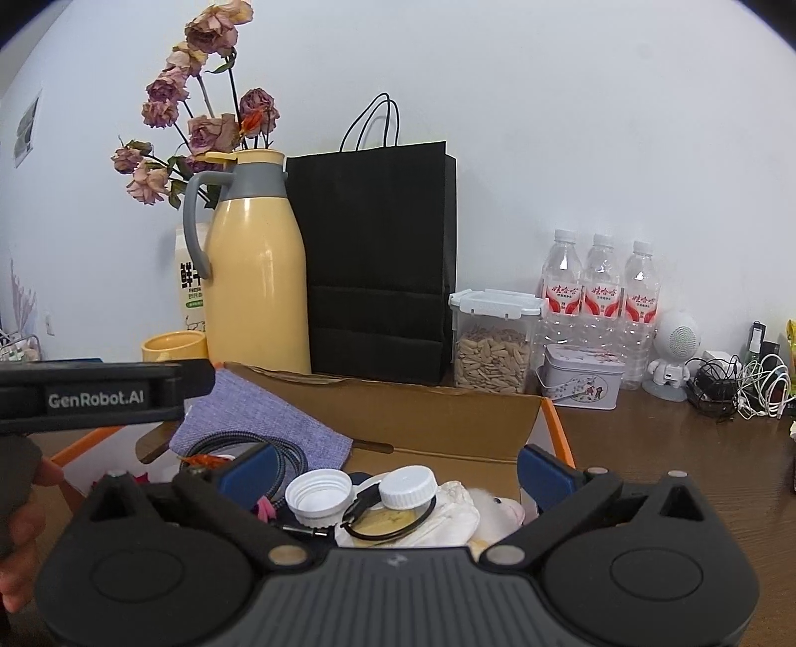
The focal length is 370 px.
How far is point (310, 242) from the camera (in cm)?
51.9
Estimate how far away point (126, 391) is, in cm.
9.6
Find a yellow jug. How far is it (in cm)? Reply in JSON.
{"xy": [249, 266], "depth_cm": 39.2}
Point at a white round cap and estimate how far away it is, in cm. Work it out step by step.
Location: (404, 488)
Edges: (381, 497), (435, 479)
Apparent size = sqrt((435 - 381)**2 + (497 - 479)**2) = 57 px
Physical size ~ 2.9 cm
Depth = focal length * physical size / apparent size = 370 * 2.9 / 57 = 18.8 cm
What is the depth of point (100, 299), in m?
0.858
